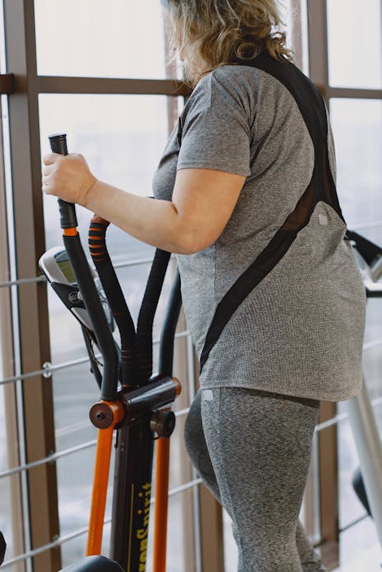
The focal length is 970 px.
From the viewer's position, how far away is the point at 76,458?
2622 mm

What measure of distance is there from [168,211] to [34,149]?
2.36 feet

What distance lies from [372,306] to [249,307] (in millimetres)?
2261

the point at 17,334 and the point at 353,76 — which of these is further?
the point at 353,76

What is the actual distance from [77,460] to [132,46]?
1184 millimetres

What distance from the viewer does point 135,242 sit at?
281 cm

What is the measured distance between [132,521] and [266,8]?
1085 mm

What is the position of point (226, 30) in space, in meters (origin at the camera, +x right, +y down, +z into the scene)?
(0.07, -0.47, 1.80)

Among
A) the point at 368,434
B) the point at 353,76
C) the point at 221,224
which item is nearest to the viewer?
the point at 221,224

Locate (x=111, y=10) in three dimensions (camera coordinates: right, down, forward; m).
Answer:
(-0.22, -0.76, 2.72)

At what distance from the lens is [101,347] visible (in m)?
1.93

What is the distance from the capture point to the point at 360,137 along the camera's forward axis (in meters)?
3.88

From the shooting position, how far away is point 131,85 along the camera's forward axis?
268 cm

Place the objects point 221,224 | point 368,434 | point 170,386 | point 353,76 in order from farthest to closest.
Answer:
point 353,76 → point 368,434 → point 170,386 → point 221,224

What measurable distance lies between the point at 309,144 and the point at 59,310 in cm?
102

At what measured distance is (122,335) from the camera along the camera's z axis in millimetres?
2024

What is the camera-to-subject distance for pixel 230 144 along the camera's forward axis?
1.70 meters

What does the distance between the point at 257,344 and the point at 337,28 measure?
2.26 meters

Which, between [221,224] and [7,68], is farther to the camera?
[7,68]

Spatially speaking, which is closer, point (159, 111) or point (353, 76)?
point (159, 111)

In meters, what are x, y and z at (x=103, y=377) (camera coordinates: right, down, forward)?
(-0.18, 0.19, 2.01)

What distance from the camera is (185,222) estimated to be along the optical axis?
5.56 ft

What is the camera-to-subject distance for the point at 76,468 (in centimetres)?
263
